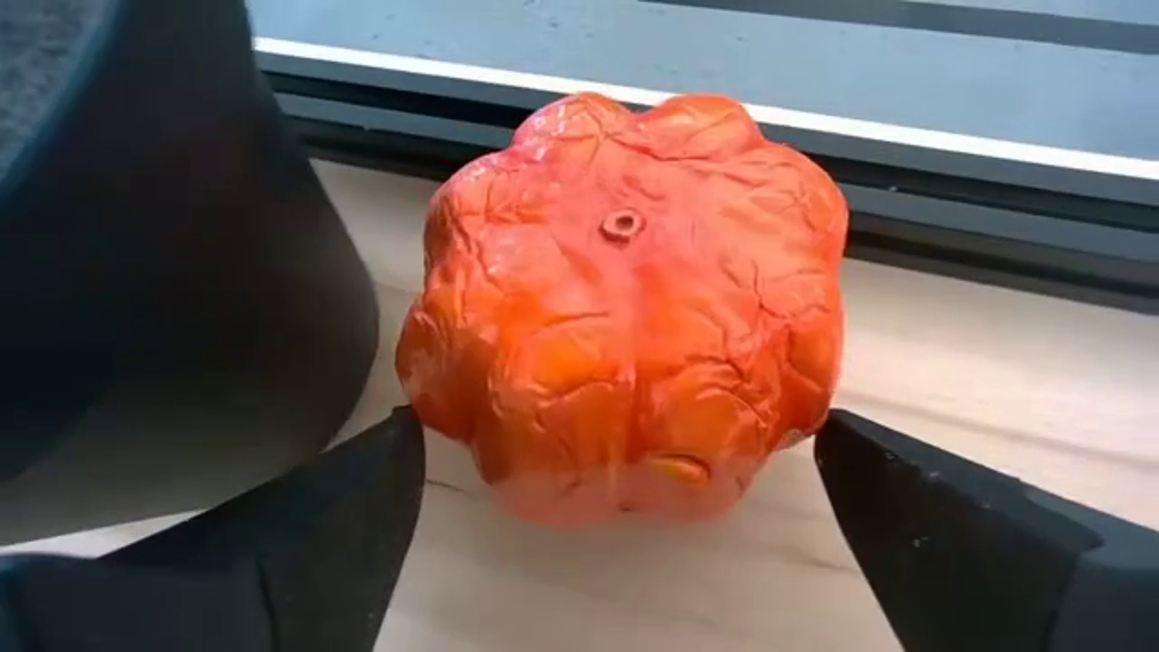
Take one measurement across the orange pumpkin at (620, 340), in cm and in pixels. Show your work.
Actual size ≈ 6.6 cm
Edge pixels: (618, 512), (624, 107)
Size in the image = √((624 − 618)² + (512 − 107)²) = 405 px
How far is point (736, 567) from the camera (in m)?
0.127
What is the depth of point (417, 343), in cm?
9.0
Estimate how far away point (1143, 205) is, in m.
0.125
